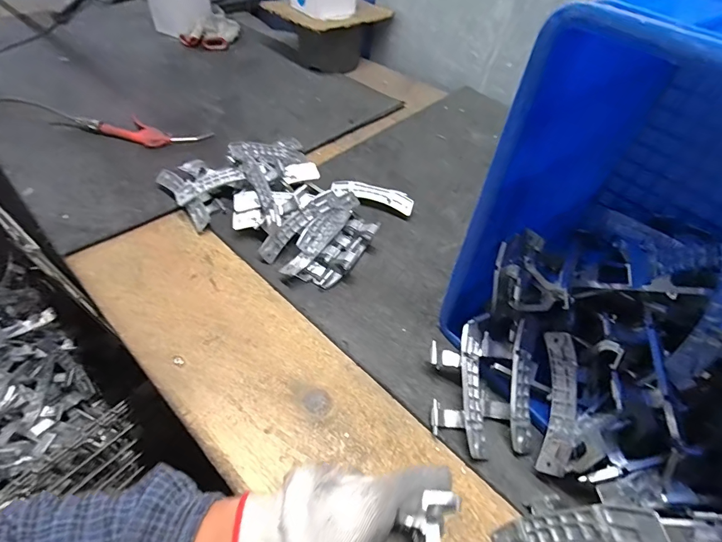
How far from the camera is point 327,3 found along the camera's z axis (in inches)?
40.15

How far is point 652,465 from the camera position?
394 mm

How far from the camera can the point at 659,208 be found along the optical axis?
1.754ft

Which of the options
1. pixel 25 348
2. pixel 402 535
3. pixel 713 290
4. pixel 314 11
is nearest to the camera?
pixel 402 535

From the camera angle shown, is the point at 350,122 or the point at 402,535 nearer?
the point at 402,535

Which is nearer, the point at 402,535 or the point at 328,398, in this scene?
the point at 402,535

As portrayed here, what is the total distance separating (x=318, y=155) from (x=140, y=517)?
701mm

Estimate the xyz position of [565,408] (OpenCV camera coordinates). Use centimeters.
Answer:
(22.8, 15.3, 43.6)

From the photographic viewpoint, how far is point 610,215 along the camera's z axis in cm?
51.8

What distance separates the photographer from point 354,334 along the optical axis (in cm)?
54.8

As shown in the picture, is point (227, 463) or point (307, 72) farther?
point (307, 72)

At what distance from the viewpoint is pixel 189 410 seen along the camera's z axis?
0.469 m

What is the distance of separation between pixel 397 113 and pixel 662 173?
1.986 ft

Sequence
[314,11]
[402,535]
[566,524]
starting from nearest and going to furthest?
[402,535] < [566,524] < [314,11]

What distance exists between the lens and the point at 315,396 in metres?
0.485

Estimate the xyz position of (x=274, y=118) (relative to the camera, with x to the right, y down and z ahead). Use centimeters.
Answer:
(-20.4, -36.1, 92.9)

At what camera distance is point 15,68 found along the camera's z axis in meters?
1.005

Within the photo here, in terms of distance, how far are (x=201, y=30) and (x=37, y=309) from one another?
2.915ft

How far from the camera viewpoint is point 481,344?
496 millimetres

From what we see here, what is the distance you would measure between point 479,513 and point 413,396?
13.9 centimetres

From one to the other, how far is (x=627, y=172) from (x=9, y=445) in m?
1.156

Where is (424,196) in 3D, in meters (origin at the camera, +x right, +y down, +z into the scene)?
(0.127, -0.150, 0.786)

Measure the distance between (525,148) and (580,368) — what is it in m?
0.276
